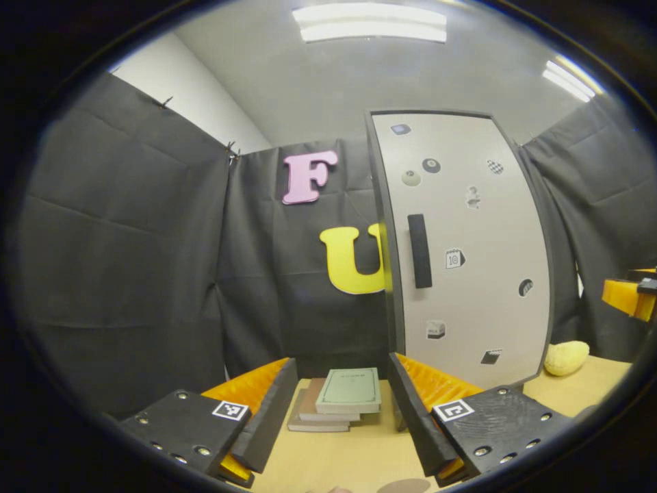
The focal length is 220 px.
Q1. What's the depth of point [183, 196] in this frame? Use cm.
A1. Maybe 83.6 cm.

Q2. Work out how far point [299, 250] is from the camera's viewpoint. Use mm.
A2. Maybe 990 mm.

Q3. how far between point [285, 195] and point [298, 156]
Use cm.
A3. About 29.8 cm apart.

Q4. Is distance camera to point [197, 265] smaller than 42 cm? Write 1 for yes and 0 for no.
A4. 0

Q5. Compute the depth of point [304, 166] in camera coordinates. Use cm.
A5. Point [304, 166] sits about 112.3 cm away.

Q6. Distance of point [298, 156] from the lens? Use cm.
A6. It's 115.0 cm away.

